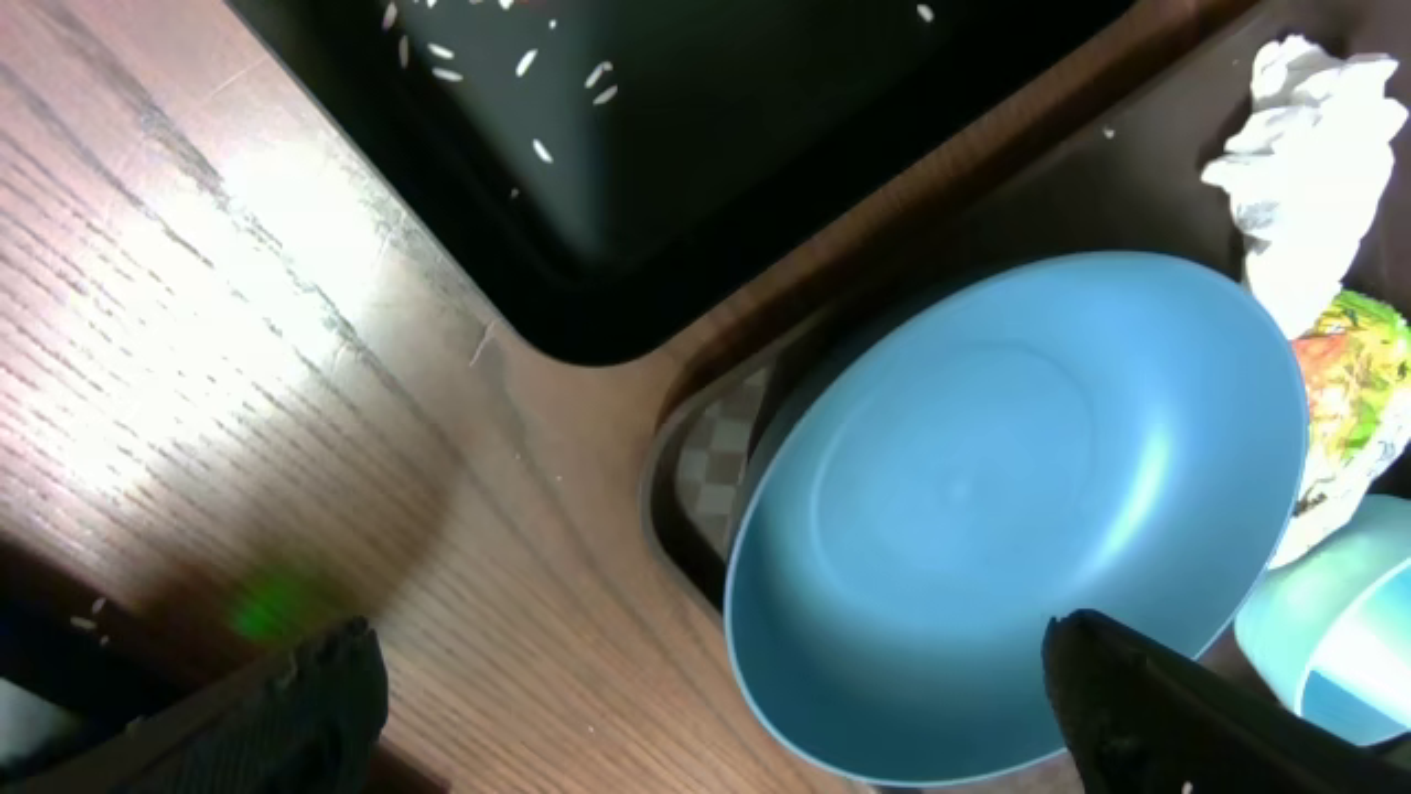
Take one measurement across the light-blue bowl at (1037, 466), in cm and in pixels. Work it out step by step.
Physical span ≈ 19.7 cm
Edge pixels: (747, 697), (1278, 332)
Span in the image = √((1278 - 747)² + (697 - 332)²) = 644 px
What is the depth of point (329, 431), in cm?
21.4
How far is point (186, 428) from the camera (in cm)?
20.5
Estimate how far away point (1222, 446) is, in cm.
25.1
